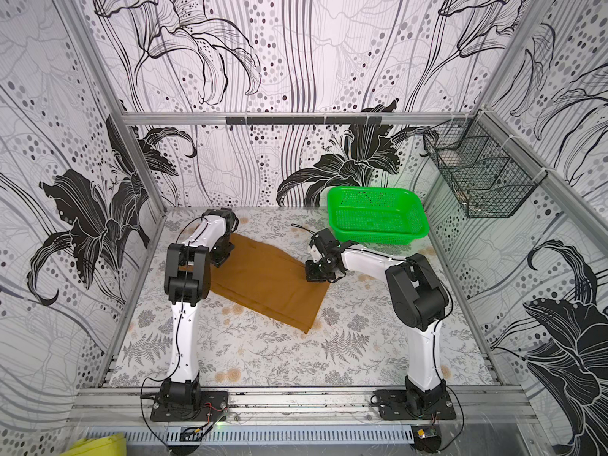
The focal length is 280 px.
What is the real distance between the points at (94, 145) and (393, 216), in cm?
112.5
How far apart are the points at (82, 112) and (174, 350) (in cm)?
69.3
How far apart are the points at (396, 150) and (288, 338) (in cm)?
79.5
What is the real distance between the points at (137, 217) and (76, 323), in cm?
44.8
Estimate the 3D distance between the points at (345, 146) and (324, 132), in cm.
10.3
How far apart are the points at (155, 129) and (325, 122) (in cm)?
59.2
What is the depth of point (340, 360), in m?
0.833
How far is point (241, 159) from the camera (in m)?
1.091
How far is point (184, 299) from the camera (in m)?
0.652
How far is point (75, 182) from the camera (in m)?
0.751
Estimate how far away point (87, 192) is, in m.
0.794
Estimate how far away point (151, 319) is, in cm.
92.0
